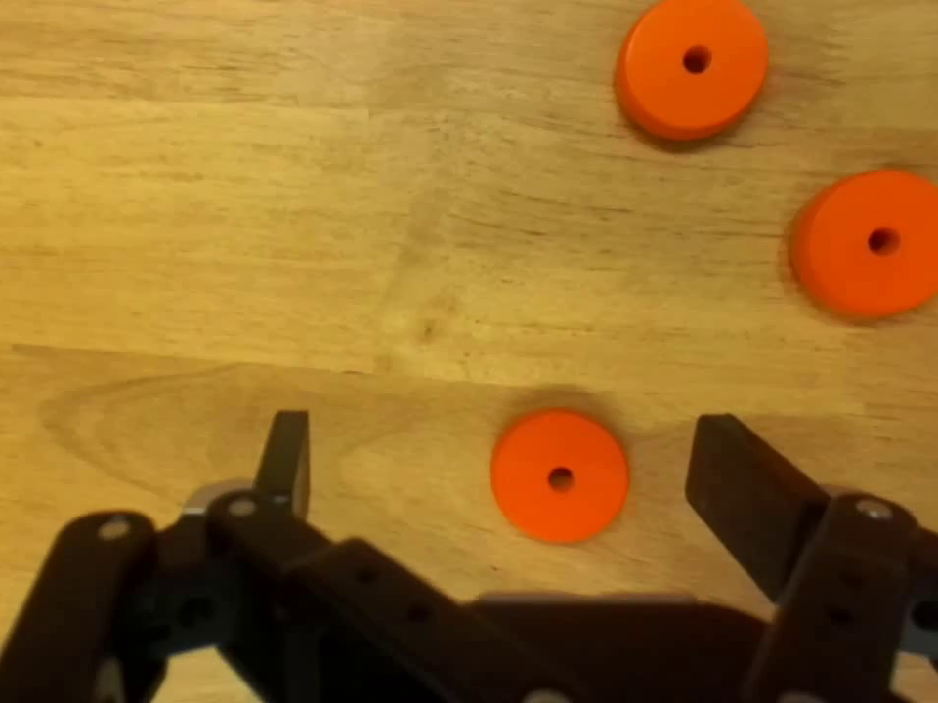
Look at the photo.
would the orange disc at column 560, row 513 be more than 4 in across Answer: no
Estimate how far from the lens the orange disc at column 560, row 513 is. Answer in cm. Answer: 19.5 cm
